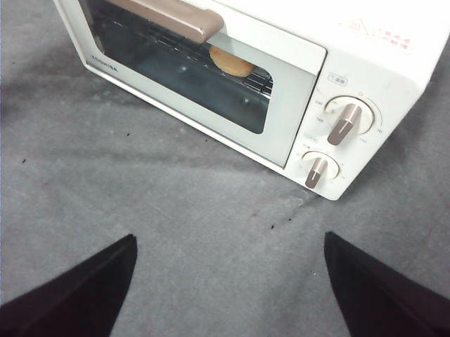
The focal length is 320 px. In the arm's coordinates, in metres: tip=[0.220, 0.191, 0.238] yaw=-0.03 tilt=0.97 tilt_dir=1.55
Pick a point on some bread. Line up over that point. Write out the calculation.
Bread: pixel (230, 62)
Going straight down, the gripper lands at: (234, 326)
Gap right in the image ≈ -0.002 m
Gap up in the image ≈ 0.210 m
Image right, in the arm's axes = (cos(yaw), sin(yaw)) = (cos(-0.03), sin(-0.03)) = (1.000, -0.030)
Image up, in the arm's axes = (-sin(yaw), cos(yaw)) = (0.030, 1.000)
Move = gap right × image right + gap up × image up = -0.002 × (1.000, -0.030) + 0.210 × (0.030, 1.000) = (0.004, 0.210) m
New position = tip + move = (0.220, 0.191) + (0.004, 0.210) = (0.224, 0.401) m
Length of the move = √(0.004² + 0.210²) = 0.210 m
Lined up already (within 0.02 m)? 0.210 ≥ 0.02, so no
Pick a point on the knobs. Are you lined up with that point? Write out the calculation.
Knobs: pixel (343, 123)
Going straight down, the gripper lands at: (234, 326)
Gap right in the image ≈ 0.078 m
Gap up in the image ≈ 0.108 m
Image right, in the arm's axes = (cos(yaw), sin(yaw)) = (cos(-0.03), sin(-0.03)) = (1.000, -0.030)
Image up, in the arm's axes = (-sin(yaw), cos(yaw)) = (0.030, 1.000)
Move = gap right × image right + gap up × image up = 0.078 × (1.000, -0.030) + 0.108 × (0.030, 1.000) = (0.081, 0.106) m
New position = tip + move = (0.220, 0.191) + (0.081, 0.106) = (0.301, 0.297) m
Length of the move = √(0.081² + 0.106²) = 0.133 m
Lined up (within 0.02 m)? 0.133 ≥ 0.02, so no
